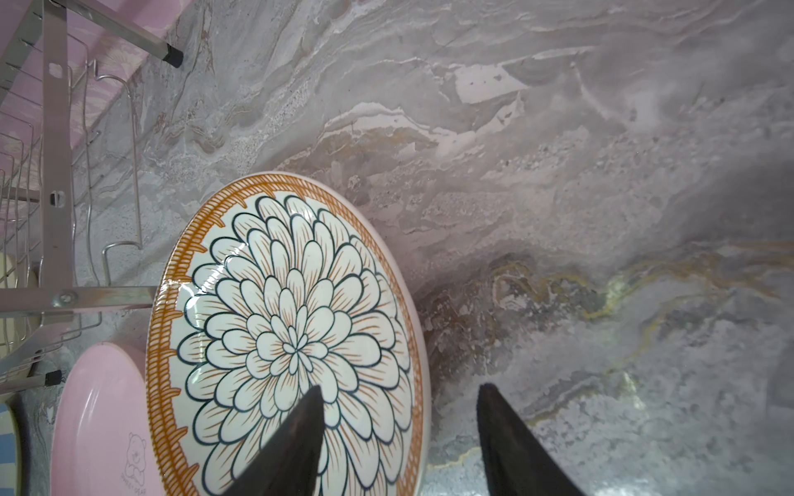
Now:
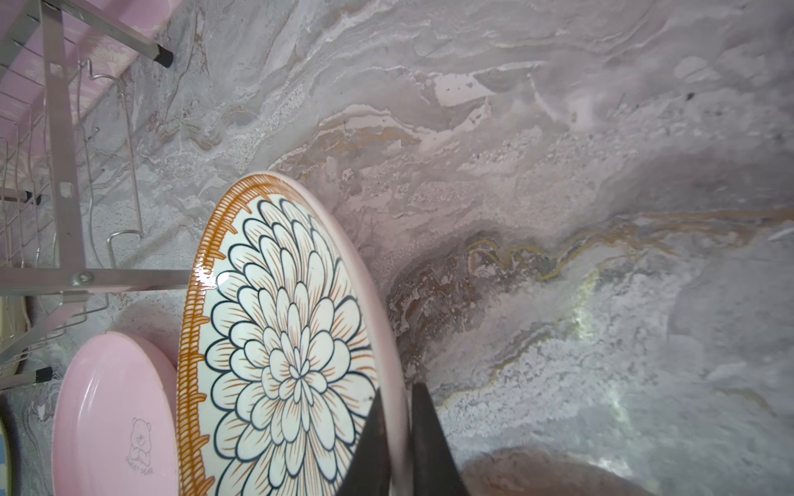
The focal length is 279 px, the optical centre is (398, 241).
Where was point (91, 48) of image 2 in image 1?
[105, 50]
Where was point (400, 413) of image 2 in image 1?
moved
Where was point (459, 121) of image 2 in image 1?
[484, 120]
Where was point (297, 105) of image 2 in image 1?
[302, 104]
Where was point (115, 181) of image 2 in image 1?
[123, 184]
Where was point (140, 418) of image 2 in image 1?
[136, 433]
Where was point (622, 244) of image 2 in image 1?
[699, 280]
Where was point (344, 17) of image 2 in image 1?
[354, 6]
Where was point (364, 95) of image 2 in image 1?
[374, 92]
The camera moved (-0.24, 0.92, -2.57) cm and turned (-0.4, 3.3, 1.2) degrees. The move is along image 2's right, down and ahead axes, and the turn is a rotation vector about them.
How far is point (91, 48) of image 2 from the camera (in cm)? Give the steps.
Match in image 1: (105, 50)
Lens distortion: small, but non-square pixels can throw off triangulation
Estimated depth ≈ 33.1 cm
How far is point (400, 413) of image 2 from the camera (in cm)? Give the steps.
Match in image 1: it moved, so can't triangulate
Estimated depth ≈ 7.1 cm
